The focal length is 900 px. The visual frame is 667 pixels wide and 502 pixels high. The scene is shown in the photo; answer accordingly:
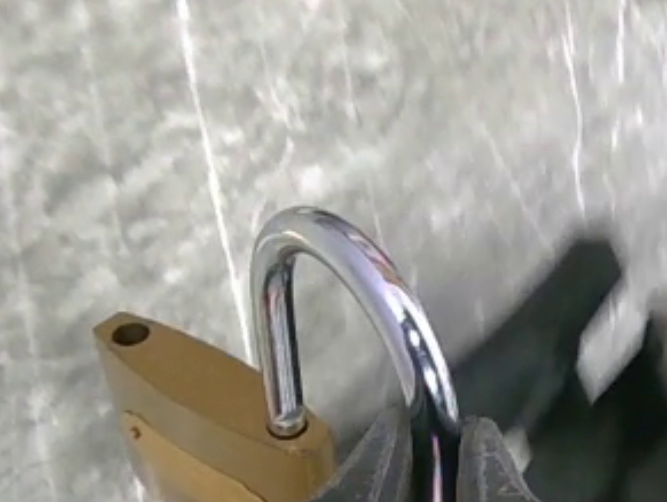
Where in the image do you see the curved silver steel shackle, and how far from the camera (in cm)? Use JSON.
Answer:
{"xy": [351, 253], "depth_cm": 14.0}

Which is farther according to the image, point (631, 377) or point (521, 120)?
point (521, 120)

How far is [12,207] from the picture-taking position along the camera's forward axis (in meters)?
0.327

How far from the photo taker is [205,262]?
362 mm

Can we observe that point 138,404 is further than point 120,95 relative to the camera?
No

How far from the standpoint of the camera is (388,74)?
1.404 ft

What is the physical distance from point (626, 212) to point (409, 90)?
16.2 centimetres

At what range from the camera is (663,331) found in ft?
0.800

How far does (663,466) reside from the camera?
9.20 inches

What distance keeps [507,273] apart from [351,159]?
103mm

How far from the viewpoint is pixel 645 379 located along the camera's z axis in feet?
0.848

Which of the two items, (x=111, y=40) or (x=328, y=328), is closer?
(x=111, y=40)

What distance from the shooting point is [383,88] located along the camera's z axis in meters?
0.425

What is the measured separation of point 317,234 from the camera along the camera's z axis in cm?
14.6

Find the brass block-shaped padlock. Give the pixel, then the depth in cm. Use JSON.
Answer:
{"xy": [209, 436], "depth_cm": 20.2}

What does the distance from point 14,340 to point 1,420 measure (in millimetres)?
27

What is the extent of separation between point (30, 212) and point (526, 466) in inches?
7.57

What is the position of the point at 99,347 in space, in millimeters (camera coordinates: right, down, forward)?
(-54, 23, 222)

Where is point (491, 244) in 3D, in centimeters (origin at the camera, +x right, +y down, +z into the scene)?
(7.9, -0.3, 44.6)
